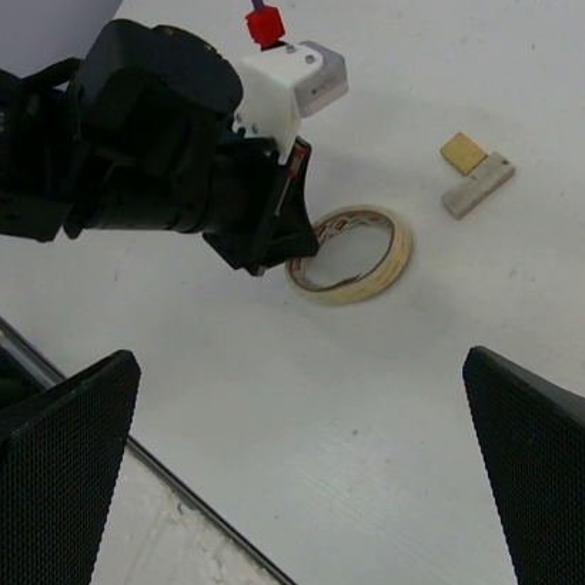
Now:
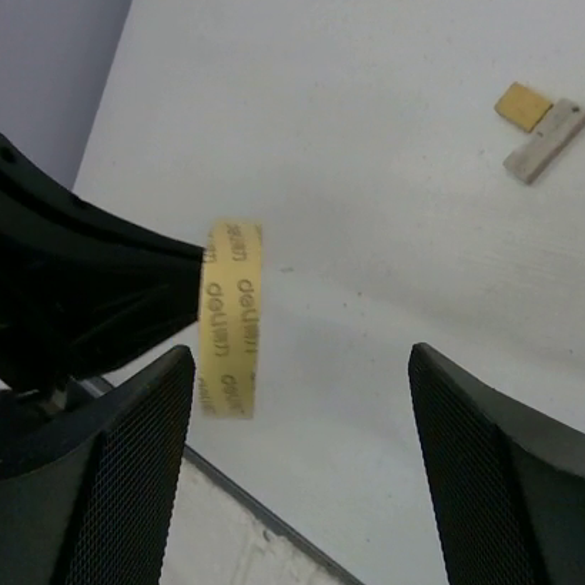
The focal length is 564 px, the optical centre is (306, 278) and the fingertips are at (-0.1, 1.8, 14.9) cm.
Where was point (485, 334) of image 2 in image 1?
[406, 341]
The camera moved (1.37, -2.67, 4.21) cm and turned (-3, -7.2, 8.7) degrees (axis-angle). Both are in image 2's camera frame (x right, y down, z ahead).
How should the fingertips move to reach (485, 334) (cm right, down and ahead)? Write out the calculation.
Match in image 1: (406, 341)
Lens distortion: small
Without the rotation = (406, 341) rotated by (3, 7.2, -8.7) degrees = (487, 291)
Disparity in y = 291 - 334 = -43 px
Pixels from centre = 291 - 278 = 13 px
Depth = (focal length · move down - pixels from centre · move ahead) / disparity = (564 · (-2.67) - 13 · 4.21) / (-43) = (-1505.88 - 54.73) / (-43) = -1560.61 / (-43) = 36.3 cm
Right of the camera = (x - centre x) · depth / focal length = (485 - 306) · 36.3 / 564 = 11.5 cm
Down from the camera = (y - centre y) · depth / focal length = (334 - 278) · 36.3 / 564 = 3.6 cm
From the fingertips = (right, down, depth) - fingertips = (11.5, 3.6, 36.3) - (-0.1, 1.8, 14.9) = (11.6, 1.8, 21.4) cm
Is that point where the fingertips would close? no
